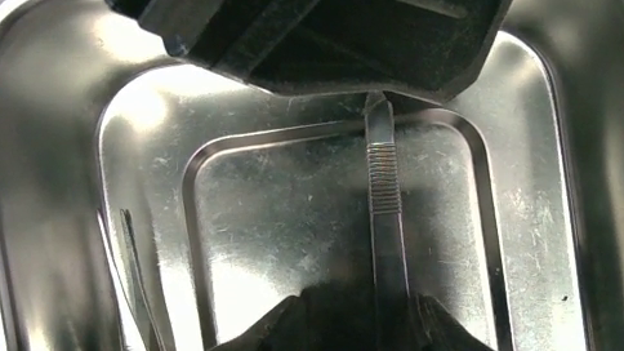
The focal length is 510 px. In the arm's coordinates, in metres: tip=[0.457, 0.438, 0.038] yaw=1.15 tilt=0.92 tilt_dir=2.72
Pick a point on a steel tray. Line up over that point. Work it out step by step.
Steel tray: at (543, 232)
Where the gripper would land: (355, 303)
Error right in the picture ≈ 0.058 m
Error up in the picture ≈ 0.022 m
Picture right, in the arm's axes = (cos(yaw), sin(yaw)) = (cos(1.15), sin(1.15)) = (0.408, 0.913)
Picture up, in the arm's axes = (-sin(yaw), cos(yaw)) = (-0.913, 0.408)
Move = error right × picture right + error up × picture up = 0.058 × (0.408, 0.913) + 0.022 × (-0.913, 0.408) = (0.004, 0.062) m
Target = tip + move = (0.457, 0.438) + (0.004, 0.062) = (0.461, 0.500) m
Distance to move = √(0.004² + 0.062²) = 0.062 m
Lined up before moving (within 0.02 m)? 0.062 ≥ 0.02, so no
